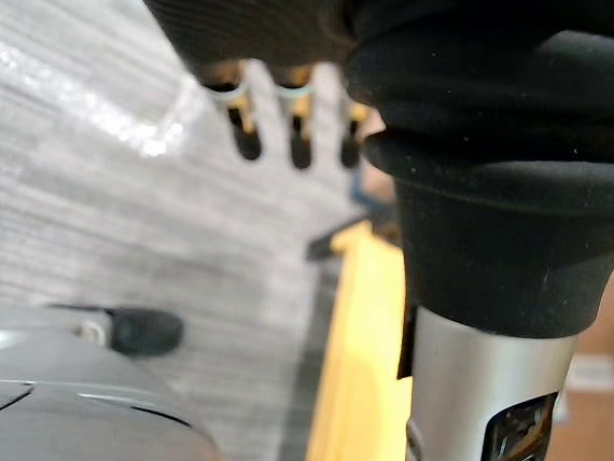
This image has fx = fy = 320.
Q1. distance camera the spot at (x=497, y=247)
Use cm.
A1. About 5.3 cm.

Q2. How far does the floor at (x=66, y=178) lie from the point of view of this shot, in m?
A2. About 0.485 m.

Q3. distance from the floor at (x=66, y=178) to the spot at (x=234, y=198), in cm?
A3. About 25.5 cm.

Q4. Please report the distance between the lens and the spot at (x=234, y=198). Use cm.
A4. About 61.6 cm.

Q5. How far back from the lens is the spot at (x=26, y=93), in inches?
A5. About 19.0 in.

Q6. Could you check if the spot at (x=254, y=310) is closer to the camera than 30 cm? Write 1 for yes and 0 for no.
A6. 0

